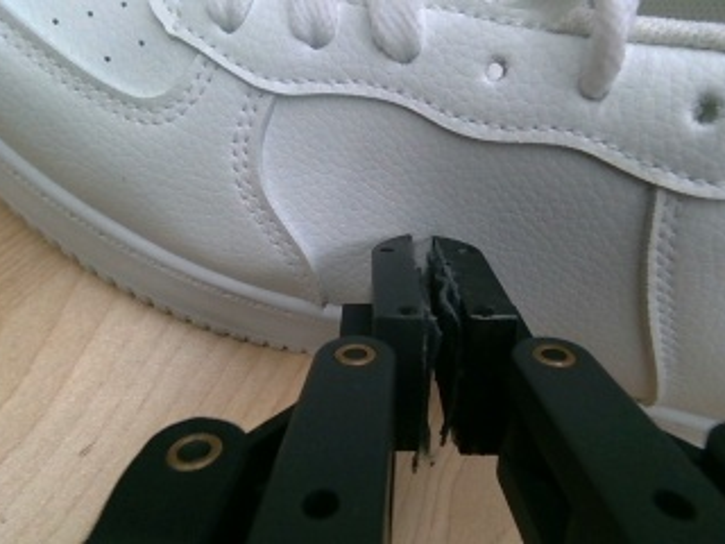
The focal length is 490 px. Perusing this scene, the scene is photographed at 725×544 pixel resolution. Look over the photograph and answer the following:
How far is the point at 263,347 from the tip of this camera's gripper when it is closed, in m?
0.042

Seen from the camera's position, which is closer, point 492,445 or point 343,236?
point 492,445

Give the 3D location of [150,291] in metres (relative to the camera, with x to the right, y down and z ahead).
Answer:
(-0.050, 0.005, 0.118)

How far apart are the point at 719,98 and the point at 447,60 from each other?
5.0 centimetres

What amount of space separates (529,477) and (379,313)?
34mm

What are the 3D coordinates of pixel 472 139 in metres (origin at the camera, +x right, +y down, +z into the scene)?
(0.022, -0.026, 0.097)

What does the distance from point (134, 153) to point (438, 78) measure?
2.67 inches

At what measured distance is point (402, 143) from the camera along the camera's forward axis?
0.100 meters

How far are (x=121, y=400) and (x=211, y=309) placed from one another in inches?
1.28

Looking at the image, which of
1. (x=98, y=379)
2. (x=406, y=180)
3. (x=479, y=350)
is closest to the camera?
(x=479, y=350)

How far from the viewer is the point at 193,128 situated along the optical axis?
10.8 cm

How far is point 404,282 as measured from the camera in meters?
0.091

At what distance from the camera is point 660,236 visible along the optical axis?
3.73 inches

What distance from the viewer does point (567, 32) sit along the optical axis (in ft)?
0.303

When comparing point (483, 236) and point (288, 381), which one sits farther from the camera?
point (288, 381)

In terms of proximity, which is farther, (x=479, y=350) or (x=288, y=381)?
(x=288, y=381)

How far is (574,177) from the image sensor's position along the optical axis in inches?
3.73

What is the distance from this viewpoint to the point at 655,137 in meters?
0.089

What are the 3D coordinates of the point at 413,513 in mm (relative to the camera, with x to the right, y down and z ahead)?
(14, 64, 130)

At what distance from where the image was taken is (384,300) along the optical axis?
8.6cm

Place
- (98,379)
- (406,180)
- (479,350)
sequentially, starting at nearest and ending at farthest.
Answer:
(479,350), (406,180), (98,379)

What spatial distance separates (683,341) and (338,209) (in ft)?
0.260

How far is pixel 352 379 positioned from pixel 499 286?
1.35 inches

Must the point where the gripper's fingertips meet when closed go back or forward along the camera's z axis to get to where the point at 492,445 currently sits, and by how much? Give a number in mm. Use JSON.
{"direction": "back", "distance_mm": 26}

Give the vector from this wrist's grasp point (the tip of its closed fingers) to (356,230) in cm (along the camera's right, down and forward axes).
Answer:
(-1.4, -1.1, 0.0)

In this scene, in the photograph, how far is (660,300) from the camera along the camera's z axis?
9.9 centimetres

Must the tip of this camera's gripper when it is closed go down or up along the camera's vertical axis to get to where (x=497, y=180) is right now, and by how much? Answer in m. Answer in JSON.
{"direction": "up", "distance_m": 0.020}
